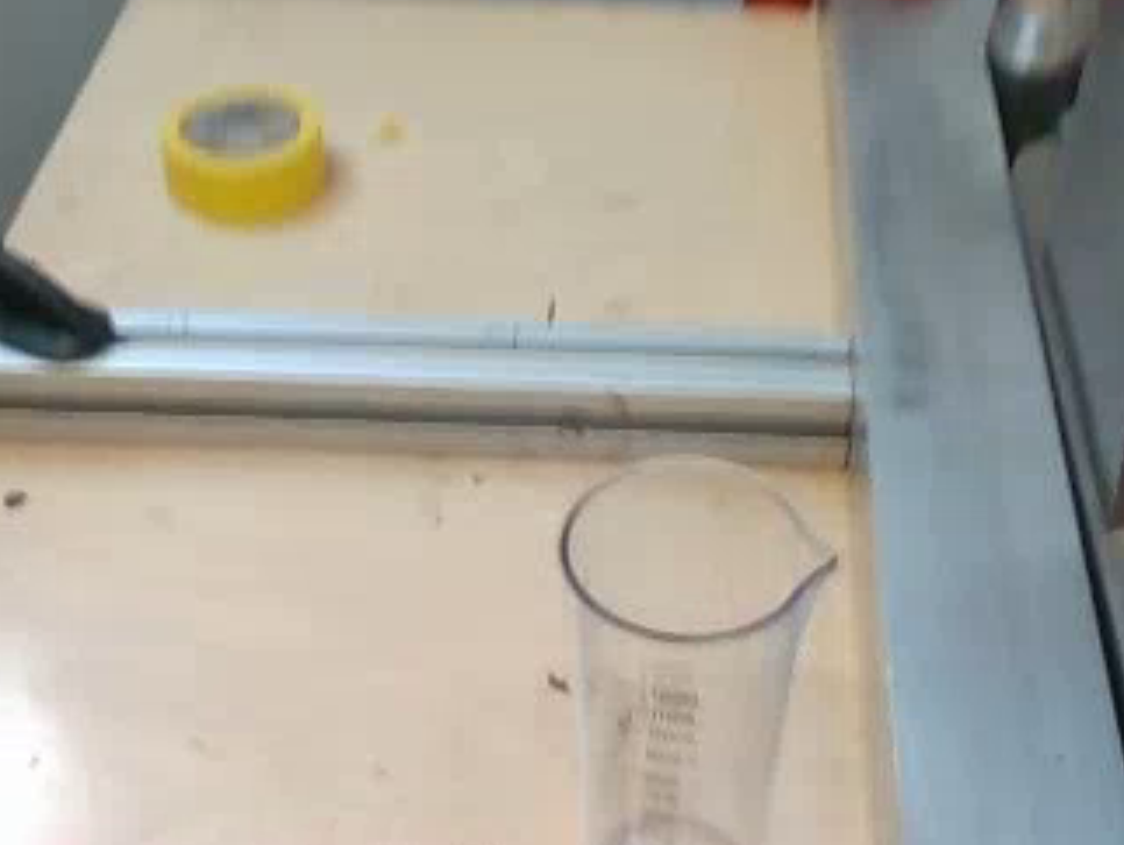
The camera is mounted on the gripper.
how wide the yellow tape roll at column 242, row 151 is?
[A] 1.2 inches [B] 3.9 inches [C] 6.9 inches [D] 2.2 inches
[D]
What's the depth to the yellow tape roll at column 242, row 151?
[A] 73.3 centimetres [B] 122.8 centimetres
[A]
